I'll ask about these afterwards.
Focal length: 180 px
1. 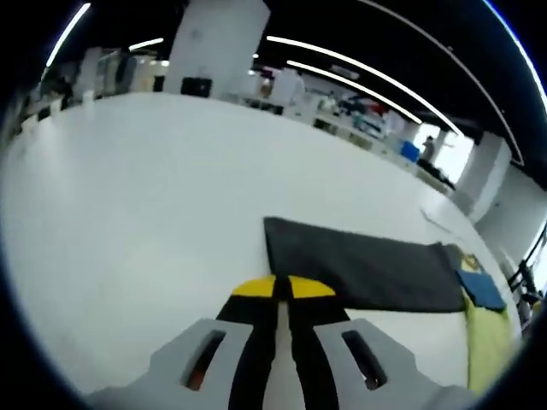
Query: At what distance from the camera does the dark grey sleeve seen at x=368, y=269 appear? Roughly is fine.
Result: I'd say 7 in.
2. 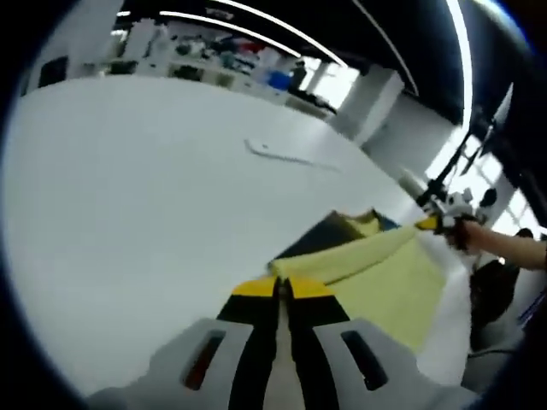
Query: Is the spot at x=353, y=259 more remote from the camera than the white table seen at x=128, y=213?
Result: yes
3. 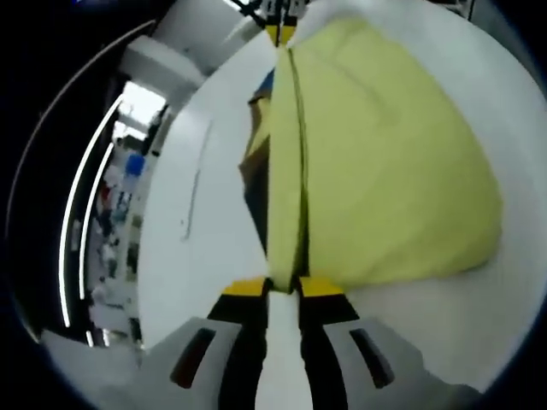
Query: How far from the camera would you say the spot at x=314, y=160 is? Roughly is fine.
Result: Close to 5 in.
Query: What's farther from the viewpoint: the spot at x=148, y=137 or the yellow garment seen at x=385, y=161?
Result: The spot at x=148, y=137 is farther.
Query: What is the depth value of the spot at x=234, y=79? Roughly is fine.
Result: 15 in.
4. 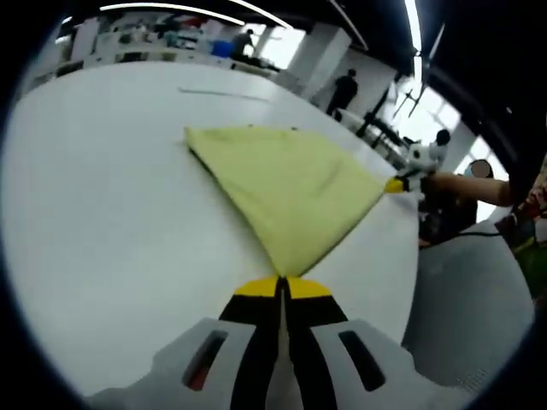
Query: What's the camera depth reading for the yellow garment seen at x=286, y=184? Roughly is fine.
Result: It's roughly 8 in from the lens.
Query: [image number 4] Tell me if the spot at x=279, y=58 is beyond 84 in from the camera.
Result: yes
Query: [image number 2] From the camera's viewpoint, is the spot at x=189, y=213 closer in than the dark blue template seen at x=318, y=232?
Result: yes
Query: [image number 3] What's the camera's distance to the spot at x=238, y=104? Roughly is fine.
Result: About 11 in.
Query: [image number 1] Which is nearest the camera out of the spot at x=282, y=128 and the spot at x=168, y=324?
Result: The spot at x=168, y=324.
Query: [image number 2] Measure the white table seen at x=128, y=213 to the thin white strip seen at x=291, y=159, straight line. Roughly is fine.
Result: I'd say 11 in.
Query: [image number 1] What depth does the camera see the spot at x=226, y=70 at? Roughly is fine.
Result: Its depth is about 77 in.
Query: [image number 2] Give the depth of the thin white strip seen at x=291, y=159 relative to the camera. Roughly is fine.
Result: I'd estimate 13 in.
